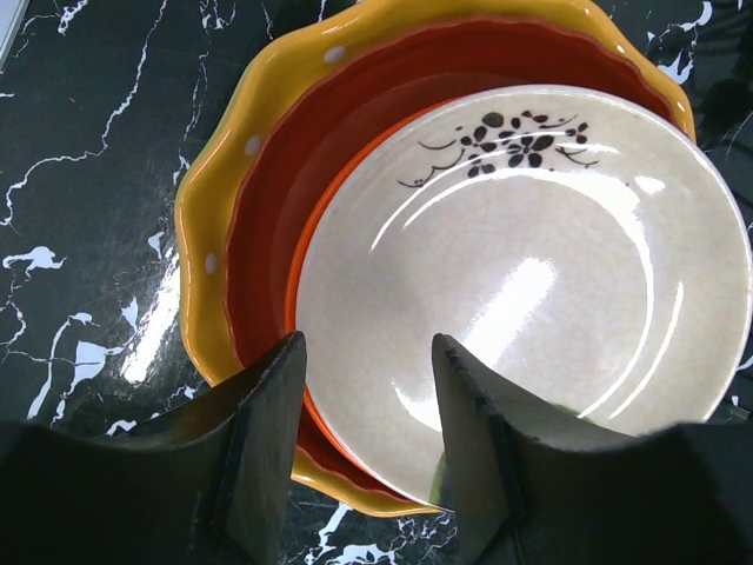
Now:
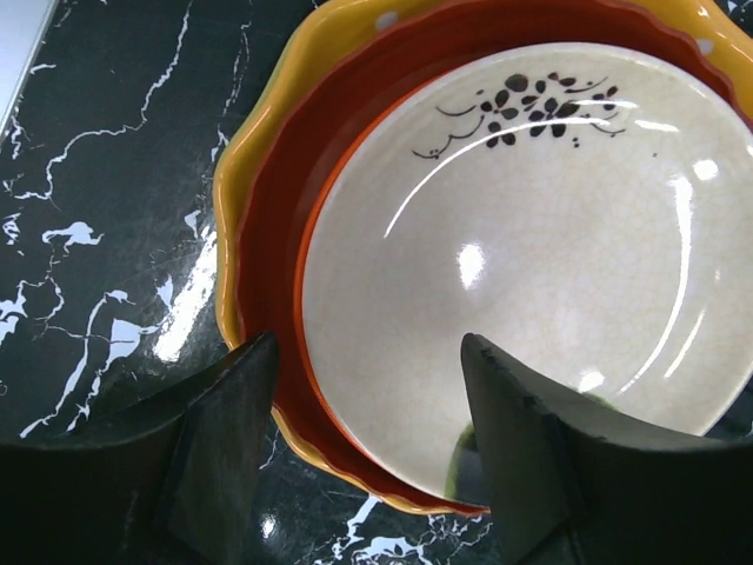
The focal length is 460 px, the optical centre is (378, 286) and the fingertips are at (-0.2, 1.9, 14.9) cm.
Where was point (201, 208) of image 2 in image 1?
[164, 230]
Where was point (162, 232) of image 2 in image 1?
[126, 254]
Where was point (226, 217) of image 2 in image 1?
[188, 239]
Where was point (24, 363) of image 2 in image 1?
out of view
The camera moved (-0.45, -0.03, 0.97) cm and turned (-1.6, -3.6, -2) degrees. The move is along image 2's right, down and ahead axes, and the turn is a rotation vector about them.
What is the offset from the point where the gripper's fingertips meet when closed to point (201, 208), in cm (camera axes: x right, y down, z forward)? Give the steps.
Match in image 1: (164, 230)
Lens distortion: small
With the camera's turn undone = (164, 230) rotated by (1.6, 3.6, 2) degrees = (200, 212)
Parallax in y = 212 − 208 = 4 px, too small to triangulate
Depth by eye ≈ 19.2 cm
Right of the camera = (x − centre x) × depth / focal length = (201 − 378) × 19.2 / 460 = -7.4 cm
Down from the camera = (y − centre y) × depth / focal length = (208 − 286) × 19.2 / 460 = -3.3 cm
From the fingertips = (right, down, depth) − fingertips = (-7.4, -3.3, 19.2) − (-0.2, 1.9, 14.9) = (-7.2, -5.2, 4.3) cm
If I closed now, would that point be between the fingertips? no
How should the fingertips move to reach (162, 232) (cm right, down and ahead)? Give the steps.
Match in image 1: (126, 254)
Lens distortion: small
With the camera's turn undone = (126, 254) rotated by (1.6, 3.6, 2) degrees = (163, 234)
Parallax in y = 234 − 232 = 2 px, too small to triangulate
Depth by eye ≈ 19.3 cm
Right of the camera = (x − centre x) × depth / focal length = (162 − 378) × 19.3 / 460 = -9.1 cm
Down from the camera = (y − centre y) × depth / focal length = (232 − 286) × 19.3 / 460 = -2.3 cm
From the fingertips = (right, down, depth) − fingertips = (-9.1, -2.3, 19.3) − (-0.2, 1.9, 14.9) = (-8.9, -4.2, 4.4) cm
If I closed now, would that point be between the fingertips? no
